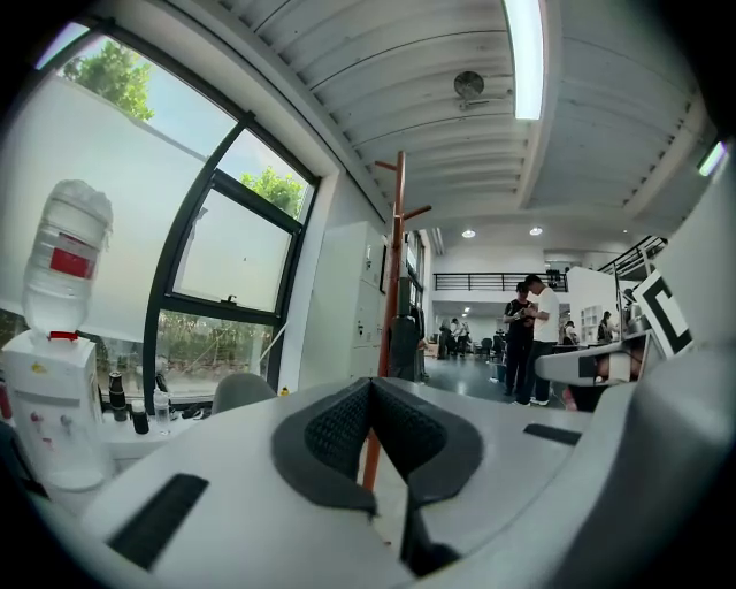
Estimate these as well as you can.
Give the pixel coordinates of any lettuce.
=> No lettuce in this image.
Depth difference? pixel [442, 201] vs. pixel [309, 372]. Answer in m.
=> 1.00
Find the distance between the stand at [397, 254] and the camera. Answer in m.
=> 0.44
